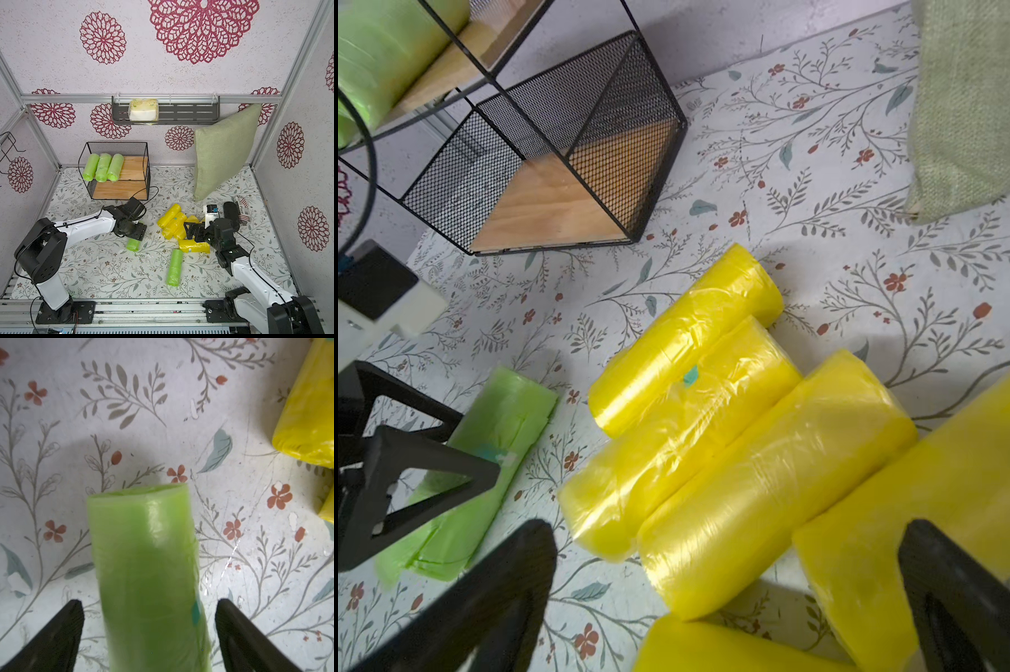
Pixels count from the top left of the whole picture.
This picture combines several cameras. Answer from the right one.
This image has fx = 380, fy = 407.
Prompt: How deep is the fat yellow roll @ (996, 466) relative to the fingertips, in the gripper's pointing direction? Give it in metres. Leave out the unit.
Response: 0.040

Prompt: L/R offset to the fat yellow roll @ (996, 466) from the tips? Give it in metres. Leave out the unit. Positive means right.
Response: +0.098

